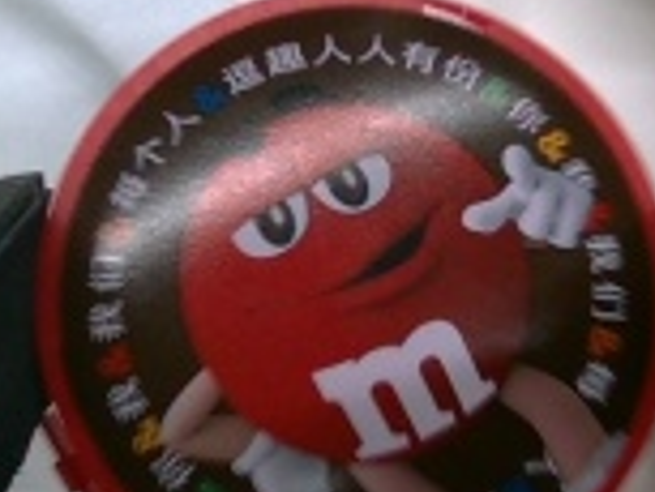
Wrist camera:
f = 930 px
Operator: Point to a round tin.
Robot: x=357, y=301
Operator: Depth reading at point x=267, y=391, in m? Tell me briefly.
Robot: Looks like 0.088 meters.
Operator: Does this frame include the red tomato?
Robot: no
